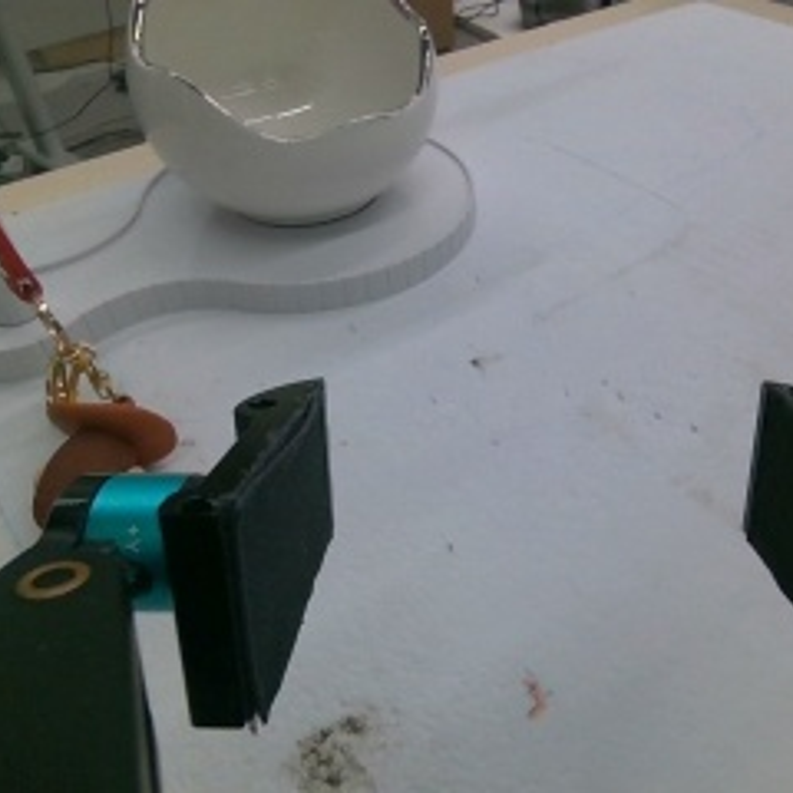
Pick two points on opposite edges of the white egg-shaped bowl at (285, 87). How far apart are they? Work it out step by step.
Actual size ≈ 12.4 cm
Edges: (137, 112), (431, 112)
Size in pixels = 431 - 137 = 294 px
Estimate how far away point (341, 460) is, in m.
0.254
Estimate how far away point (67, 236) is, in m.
0.343
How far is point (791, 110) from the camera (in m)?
0.487
